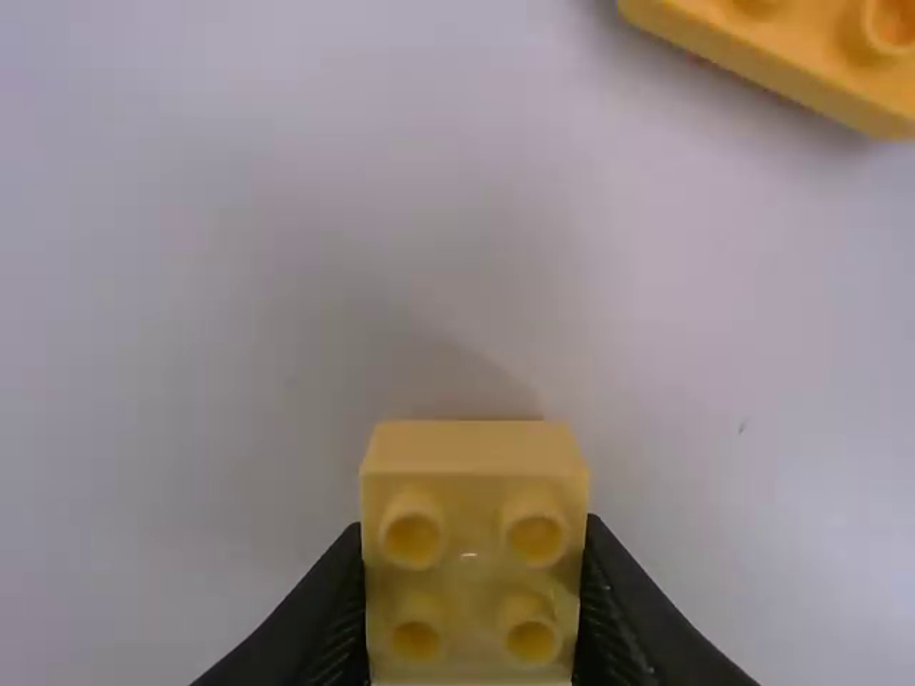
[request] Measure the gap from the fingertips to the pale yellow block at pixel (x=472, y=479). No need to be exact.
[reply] Around 1 inch.
